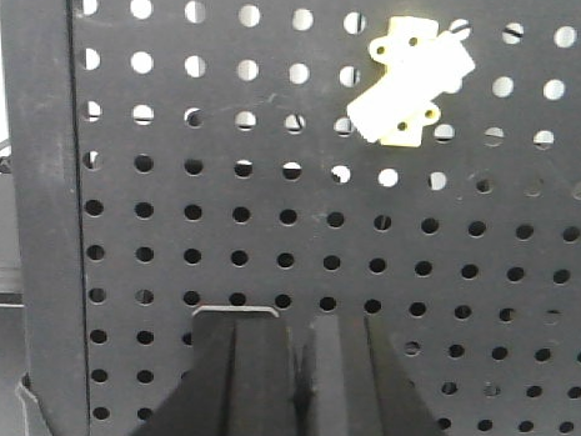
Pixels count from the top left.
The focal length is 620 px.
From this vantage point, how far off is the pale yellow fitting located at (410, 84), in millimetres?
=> 153 millimetres
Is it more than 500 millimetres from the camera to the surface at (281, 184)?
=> no
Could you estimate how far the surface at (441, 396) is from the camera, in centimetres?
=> 20.9 centimetres
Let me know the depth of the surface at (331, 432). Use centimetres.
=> 8.0 centimetres
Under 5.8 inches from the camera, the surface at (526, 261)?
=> no
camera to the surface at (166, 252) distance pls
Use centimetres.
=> 20.4 centimetres
